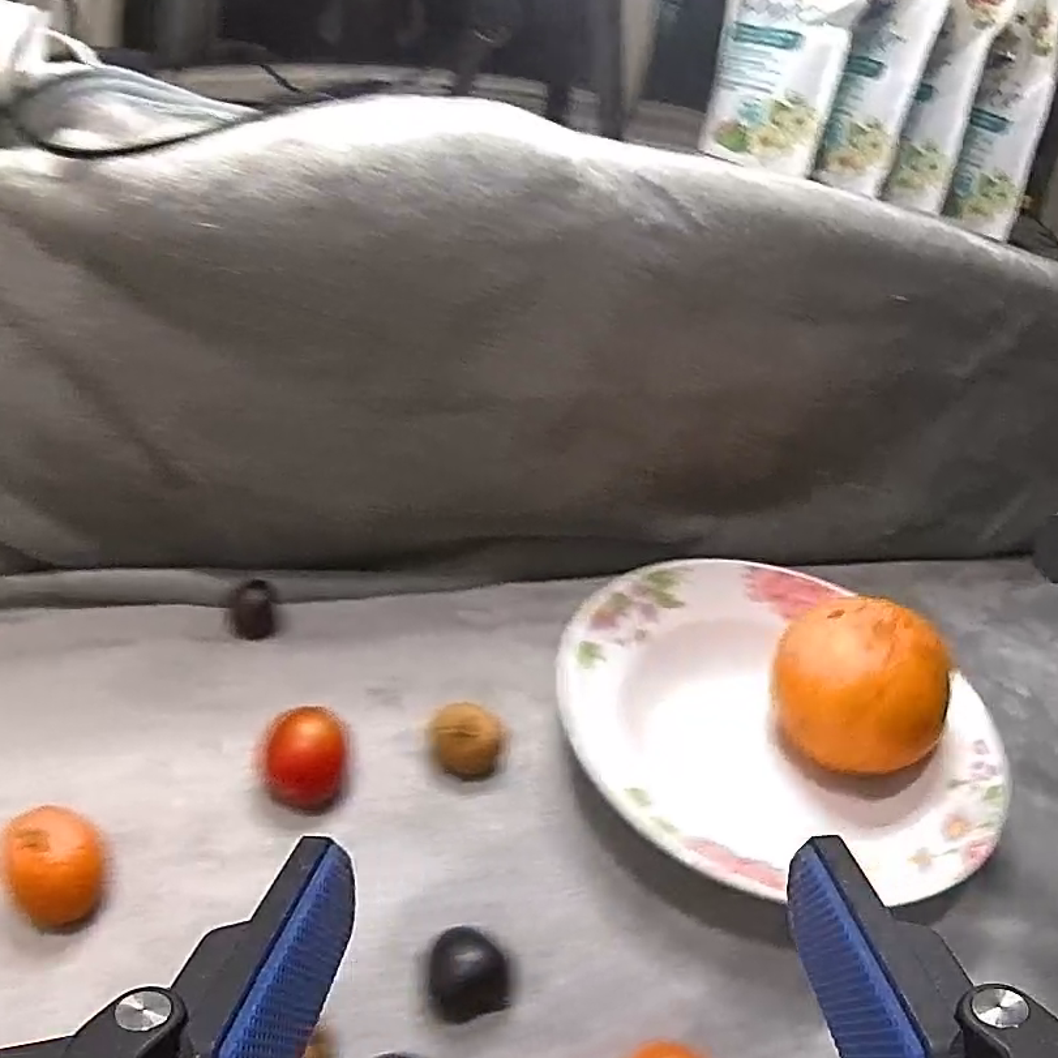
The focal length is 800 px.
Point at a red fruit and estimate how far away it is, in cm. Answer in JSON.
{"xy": [308, 741], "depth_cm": 25.1}
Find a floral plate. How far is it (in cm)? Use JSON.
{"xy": [663, 659], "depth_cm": 32.7}
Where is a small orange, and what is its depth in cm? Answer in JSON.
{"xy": [54, 859], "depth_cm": 19.5}
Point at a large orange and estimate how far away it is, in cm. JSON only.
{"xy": [859, 664], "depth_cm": 27.8}
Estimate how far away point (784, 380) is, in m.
0.342
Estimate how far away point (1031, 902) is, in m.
0.267
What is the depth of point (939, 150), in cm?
45.9
